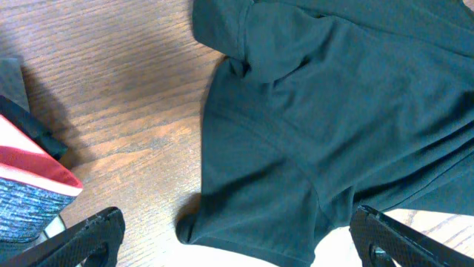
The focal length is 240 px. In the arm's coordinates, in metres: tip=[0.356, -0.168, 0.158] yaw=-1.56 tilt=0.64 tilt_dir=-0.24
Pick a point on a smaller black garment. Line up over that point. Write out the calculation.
Smaller black garment: at (17, 115)
Spot straight below the gripper: (209, 189)
Error right in the image ~ -0.153 m
Error up in the image ~ 0.061 m
Image right, in the arm's axes = (cos(yaw), sin(yaw)) = (cos(-1.56), sin(-1.56)) = (0.011, -1.000)
Image up, in the arm's axes = (-sin(yaw), cos(yaw)) = (1.000, 0.011)
Move = error right * image right + error up * image up = -0.153 * (0.011, -1.000) + 0.061 * (1.000, 0.011) = (0.059, 0.154) m
Goal = tip + move = (0.356, -0.168) + (0.059, 0.154) = (0.415, -0.014) m
Length of the move = sqrt(0.059**2 + 0.154**2) = 0.165 m
Lined up to begin with (within 0.02 m)? 0.165 >= 0.02, so no
